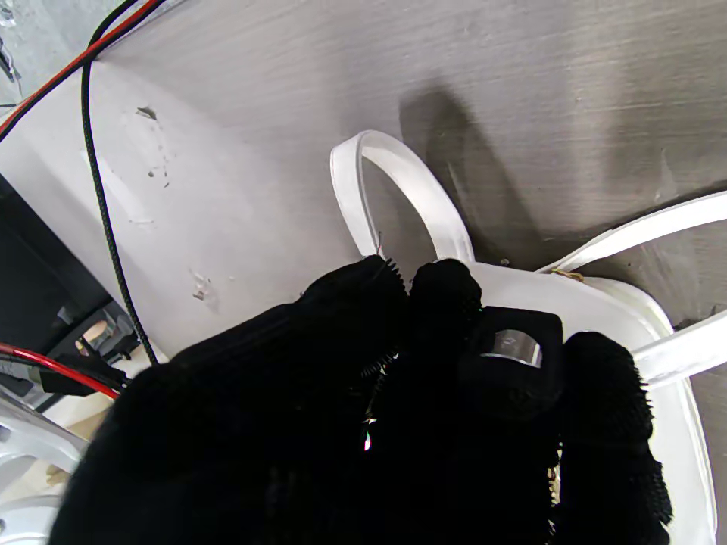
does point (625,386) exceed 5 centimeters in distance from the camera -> yes
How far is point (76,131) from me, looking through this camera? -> Point (76,131) sits about 44.7 centimeters away.
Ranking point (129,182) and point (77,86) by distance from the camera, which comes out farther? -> I'd go with point (129,182).
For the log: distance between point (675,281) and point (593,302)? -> Looks like 3.6 centimeters.
